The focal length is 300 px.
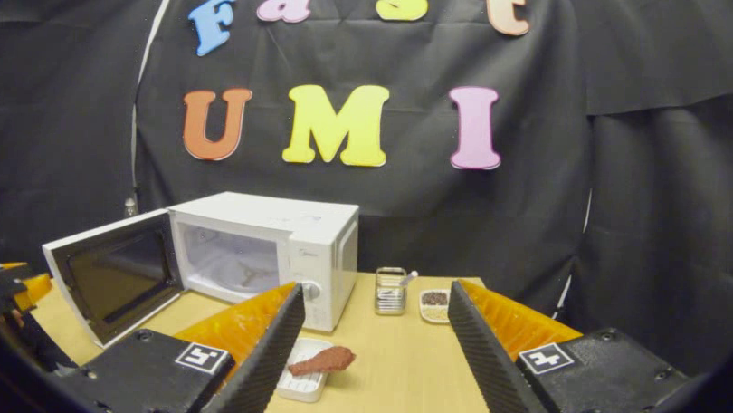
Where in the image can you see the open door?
(117, 276)

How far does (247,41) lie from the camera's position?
0.877 m

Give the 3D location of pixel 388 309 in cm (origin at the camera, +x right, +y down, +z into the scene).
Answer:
(5.3, 28.8, 67.4)

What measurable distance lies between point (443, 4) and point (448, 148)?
0.629 meters

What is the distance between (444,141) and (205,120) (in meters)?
0.870

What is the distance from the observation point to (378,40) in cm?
85.9

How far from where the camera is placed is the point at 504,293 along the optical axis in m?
0.947

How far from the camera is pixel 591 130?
772mm

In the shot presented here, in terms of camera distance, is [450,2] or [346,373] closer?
[346,373]

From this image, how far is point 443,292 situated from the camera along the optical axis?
75.9 cm

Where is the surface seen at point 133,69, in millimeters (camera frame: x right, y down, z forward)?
(-1001, -612, 791)

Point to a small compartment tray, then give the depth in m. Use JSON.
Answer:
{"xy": [433, 303], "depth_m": 0.699}

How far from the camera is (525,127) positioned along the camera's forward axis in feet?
2.751

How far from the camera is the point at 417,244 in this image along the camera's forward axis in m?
0.972

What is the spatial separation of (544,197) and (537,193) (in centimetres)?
3.1

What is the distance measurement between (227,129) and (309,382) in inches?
37.36

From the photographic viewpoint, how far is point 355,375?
17.17 inches

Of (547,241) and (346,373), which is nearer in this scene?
(346,373)

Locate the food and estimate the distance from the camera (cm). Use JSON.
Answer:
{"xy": [325, 360], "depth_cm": 39.3}

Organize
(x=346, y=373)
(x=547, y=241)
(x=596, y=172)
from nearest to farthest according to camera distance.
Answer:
1. (x=346, y=373)
2. (x=596, y=172)
3. (x=547, y=241)

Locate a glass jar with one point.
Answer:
(390, 292)
